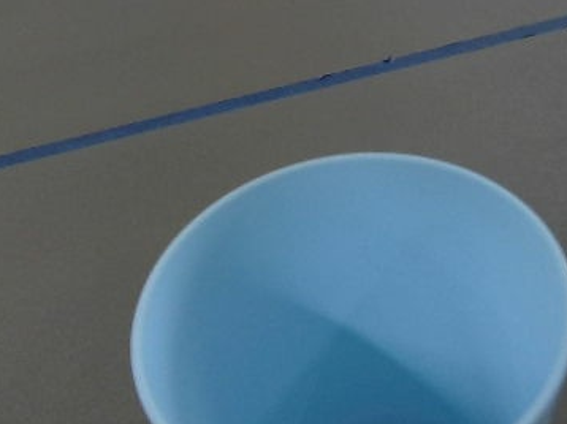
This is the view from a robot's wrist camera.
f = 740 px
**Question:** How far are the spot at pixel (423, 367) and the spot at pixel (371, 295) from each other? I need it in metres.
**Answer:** The distance is about 0.026 metres.

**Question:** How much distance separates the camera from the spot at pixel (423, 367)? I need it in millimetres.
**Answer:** 182 millimetres, roughly.

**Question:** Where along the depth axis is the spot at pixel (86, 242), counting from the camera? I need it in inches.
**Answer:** Approximately 11.1 inches.

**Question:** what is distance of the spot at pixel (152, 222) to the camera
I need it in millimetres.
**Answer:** Its depth is about 283 millimetres.

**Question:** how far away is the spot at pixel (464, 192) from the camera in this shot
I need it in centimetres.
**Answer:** Somewhere near 15.3 centimetres.

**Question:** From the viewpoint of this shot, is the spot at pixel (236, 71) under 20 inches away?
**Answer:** yes

